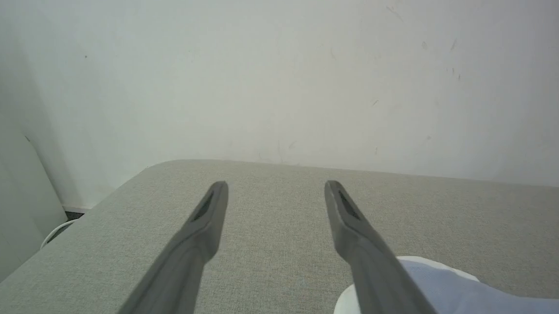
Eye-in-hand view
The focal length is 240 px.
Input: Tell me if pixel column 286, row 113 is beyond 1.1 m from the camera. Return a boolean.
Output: False
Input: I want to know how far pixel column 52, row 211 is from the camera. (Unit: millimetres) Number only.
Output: 842
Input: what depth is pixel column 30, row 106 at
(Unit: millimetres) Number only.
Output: 695
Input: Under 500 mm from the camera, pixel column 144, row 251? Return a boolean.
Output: True
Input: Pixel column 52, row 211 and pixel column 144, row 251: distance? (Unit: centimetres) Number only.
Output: 84.3
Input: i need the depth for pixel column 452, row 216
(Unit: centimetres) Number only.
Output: 34.7
